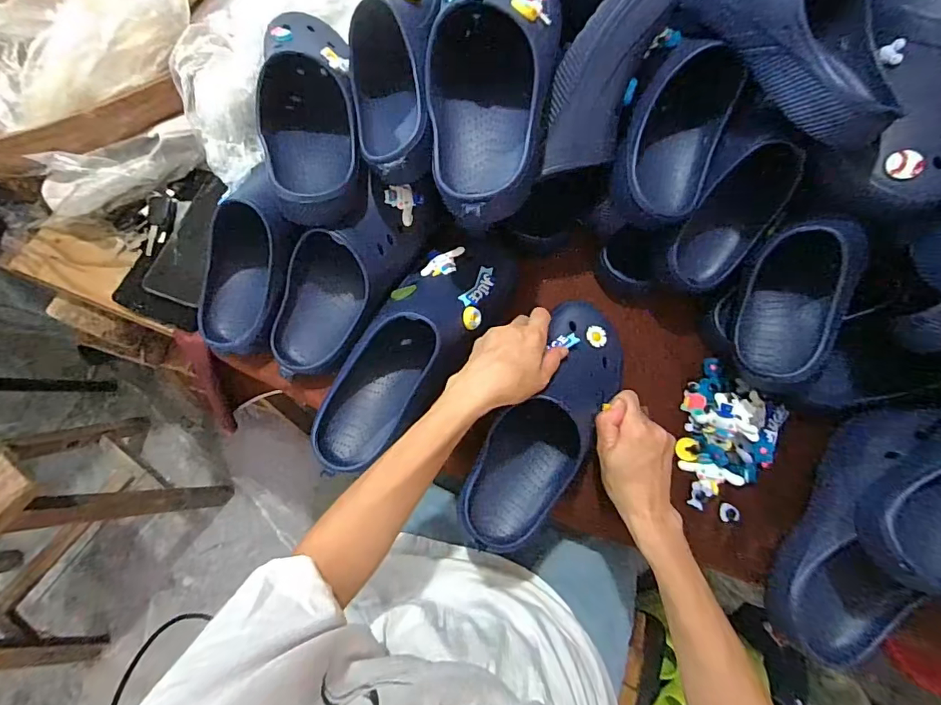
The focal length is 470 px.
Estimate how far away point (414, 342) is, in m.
0.447
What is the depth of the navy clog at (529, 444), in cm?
48.8
